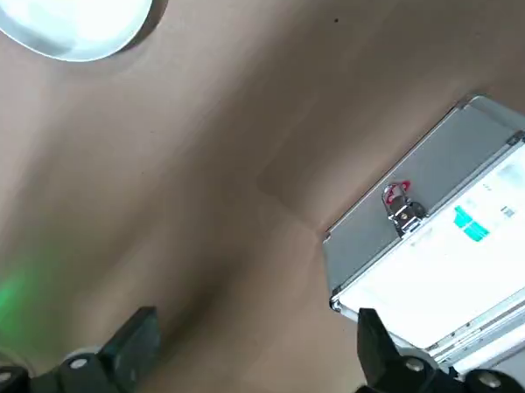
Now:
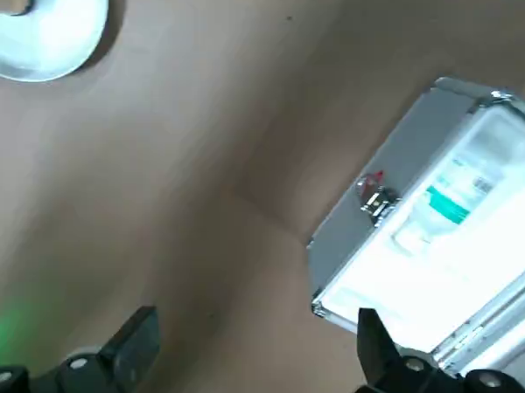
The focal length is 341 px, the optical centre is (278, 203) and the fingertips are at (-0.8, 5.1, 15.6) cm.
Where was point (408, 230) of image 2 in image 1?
[430, 242]
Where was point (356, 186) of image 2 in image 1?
[382, 192]
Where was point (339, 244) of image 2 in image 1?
[360, 246]
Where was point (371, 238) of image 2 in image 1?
[395, 248]
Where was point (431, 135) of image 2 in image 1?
[464, 157]
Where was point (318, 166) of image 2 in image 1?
[344, 166]
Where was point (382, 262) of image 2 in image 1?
[401, 268]
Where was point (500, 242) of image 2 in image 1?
[511, 258]
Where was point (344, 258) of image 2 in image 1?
[366, 263]
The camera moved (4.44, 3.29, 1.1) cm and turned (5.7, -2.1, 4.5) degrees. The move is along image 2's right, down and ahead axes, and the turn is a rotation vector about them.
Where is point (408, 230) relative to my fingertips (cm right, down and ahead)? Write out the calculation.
In image 1: (430, 242)
Lens distortion: small
Without the rotation = (430, 242) rotated by (-5.7, 2.1, -4.5) degrees = (452, 265)
Disparity in x = 452 - 408 = 44 px
Pixels from centre = 452 - 278 = 174 px
Depth = (focal length * move right - pixels from centre * move ahead) / disparity = (341 * 4.44 - 174 * 1.1) / 44 = (1514.04 - 191.4) / 44 = 1322.64 / 44 = 30.1 cm
Right of the camera ≈ 11.6 cm
Down from the camera ≈ 2.4 cm
Offset = (right, down, depth) - fingertips = (11.6, 2.4, 30.1) - (-0.8, 5.1, 15.6) = (12.4, -2.7, 14.5) cm
Between the fingers? no
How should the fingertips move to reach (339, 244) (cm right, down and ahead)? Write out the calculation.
In image 1: (360, 246)
Lens distortion: small
Without the rotation = (360, 246) rotated by (-5.7, 2.1, -4.5) degrees = (379, 274)
Disparity in x = 379 - 339 = 40 px
Pixels from centre = 379 - 278 = 101 px
Depth = (focal length * move right - pixels from centre * move ahead) / disparity = (341 * 4.44 - 101 * 1.1) / 40 = (1514.04 - 111.1) / 40 = 1402.94 / 40 = 35.1 cm
Right of the camera = (x - centre x) * depth / focal length = (339 - 278) * 35.1 / 341 = 6.3 cm
Down from the camera = (y - centre y) * depth / focal length = (244 - 203) * 35.1 / 341 = 4.2 cm
Offset = (right, down, depth) - fingertips = (6.3, 4.2, 35.1) - (-0.8, 5.1, 15.6) = (7.1, -0.9, 19.5) cm
Between the fingers? no
